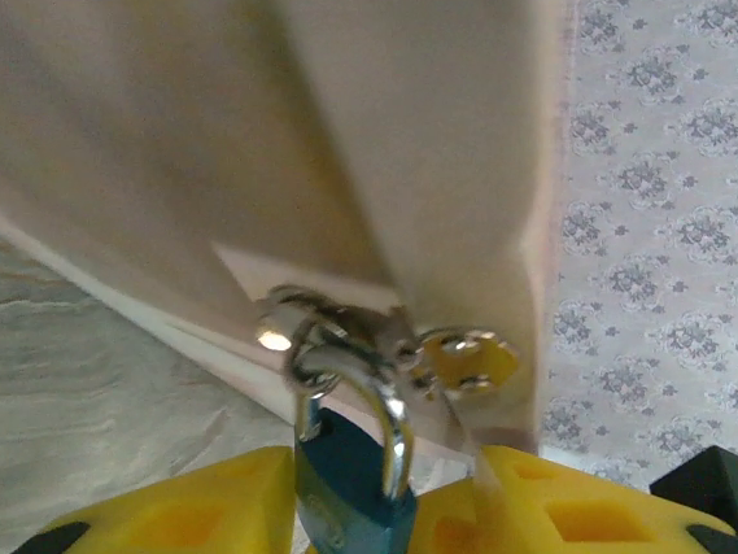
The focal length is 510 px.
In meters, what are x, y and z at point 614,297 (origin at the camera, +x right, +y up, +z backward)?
(0.282, -0.024, -0.577)

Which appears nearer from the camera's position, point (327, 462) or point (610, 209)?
point (327, 462)

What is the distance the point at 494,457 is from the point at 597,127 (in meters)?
0.591

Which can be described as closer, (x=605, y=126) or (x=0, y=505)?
(x=0, y=505)

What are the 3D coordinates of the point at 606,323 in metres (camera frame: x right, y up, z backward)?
(0.274, -0.054, -0.580)

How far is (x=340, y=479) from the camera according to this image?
0.081 meters

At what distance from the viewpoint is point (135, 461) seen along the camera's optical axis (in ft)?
0.382

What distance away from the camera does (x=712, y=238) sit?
54.1cm

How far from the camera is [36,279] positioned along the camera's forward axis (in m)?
0.092

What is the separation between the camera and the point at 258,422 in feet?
0.538

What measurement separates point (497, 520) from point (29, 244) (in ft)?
0.299

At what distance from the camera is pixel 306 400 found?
8.2 centimetres

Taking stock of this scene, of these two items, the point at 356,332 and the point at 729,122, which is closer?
the point at 356,332

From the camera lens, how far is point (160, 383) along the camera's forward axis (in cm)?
12.2

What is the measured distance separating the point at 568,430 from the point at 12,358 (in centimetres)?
61.1

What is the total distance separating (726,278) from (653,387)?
0.466 feet

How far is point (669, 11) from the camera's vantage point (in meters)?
0.555
